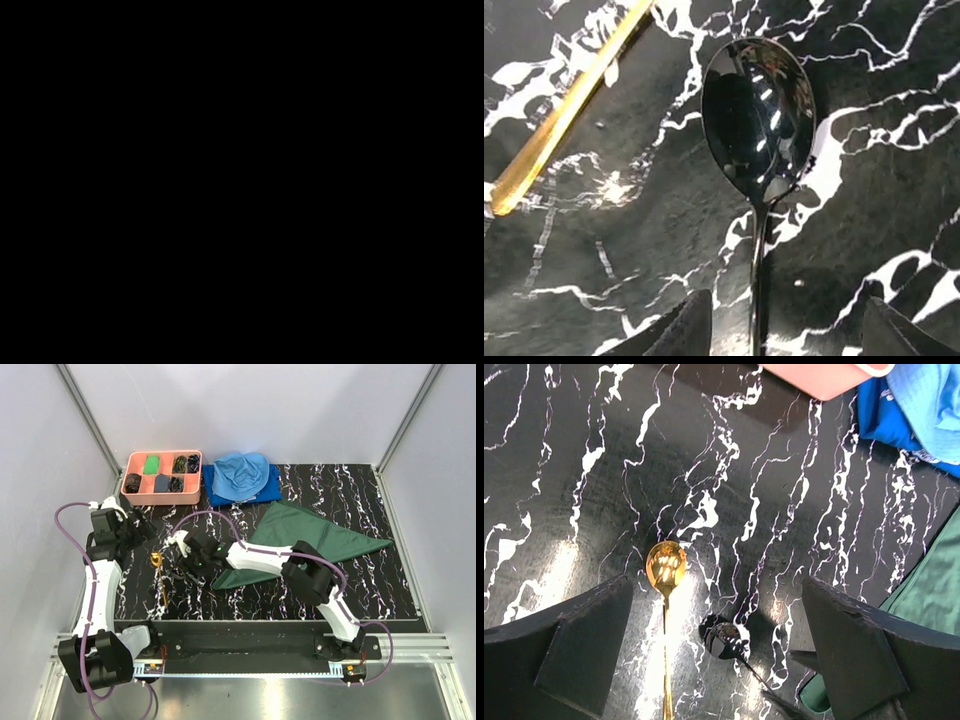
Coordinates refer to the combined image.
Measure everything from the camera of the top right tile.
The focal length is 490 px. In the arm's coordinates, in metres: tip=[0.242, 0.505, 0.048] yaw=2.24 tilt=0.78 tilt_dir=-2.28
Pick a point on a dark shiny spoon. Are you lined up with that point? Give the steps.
Dark shiny spoon: pixel (758, 112)
Going straight down, the gripper lands at: (797, 287)
Offset right in the picture ≈ -0.007 m
Offset up in the picture ≈ 0.059 m
Picture right, in the arm's axes = (cos(yaw), sin(yaw)) = (cos(2.24), sin(2.24)) = (-0.620, 0.784)
Picture up, in the arm's axes = (-sin(yaw), cos(yaw)) = (-0.784, -0.620)
Move = offset right × picture right + offset up × picture up = -0.007 × (-0.620, 0.784) + 0.059 × (-0.784, -0.620) = (-0.042, -0.042) m
Goal = tip + move = (0.242, 0.505) + (-0.042, -0.042) = (0.200, 0.463) m
Length of the move = √((-0.042)² + (-0.042)²) = 0.059 m
Lined up (within 0.02 m)? 0.059 ≥ 0.02, so no
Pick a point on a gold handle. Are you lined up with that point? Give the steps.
Gold handle: pixel (595, 63)
Going straight down, the gripper lands at: (797, 287)
Offset right in the picture ≈ -0.074 m
Offset up in the picture ≈ 0.083 m
Picture right, in the arm's axes = (cos(yaw), sin(yaw)) = (cos(2.24), sin(2.24)) = (-0.620, 0.784)
Picture up, in the arm's axes = (-sin(yaw), cos(yaw)) = (-0.784, -0.620)
Move = offset right × picture right + offset up × picture up = -0.074 × (-0.620, 0.784) + 0.083 × (-0.784, -0.620) = (-0.019, -0.109) m
Goal = tip + move = (0.242, 0.505) + (-0.019, -0.109) = (0.223, 0.396) m
Length of the move = √((-0.019)² + (-0.109)²) = 0.111 m
Lined up (within 0.02 m)? 0.111 ≥ 0.02, so no
